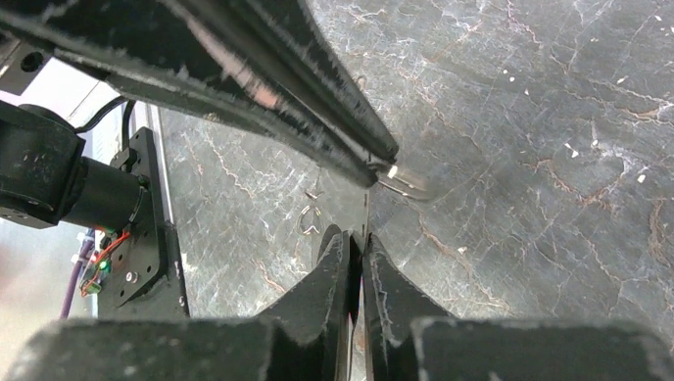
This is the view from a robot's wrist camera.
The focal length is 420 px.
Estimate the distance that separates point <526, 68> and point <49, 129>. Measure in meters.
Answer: roughly 0.360 meters
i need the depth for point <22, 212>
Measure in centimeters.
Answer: roughly 34.0 centimeters
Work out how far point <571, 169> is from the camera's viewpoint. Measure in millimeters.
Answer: roughly 202 millimeters
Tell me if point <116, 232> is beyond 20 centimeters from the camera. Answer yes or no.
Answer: yes
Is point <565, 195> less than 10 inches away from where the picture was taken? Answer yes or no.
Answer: yes
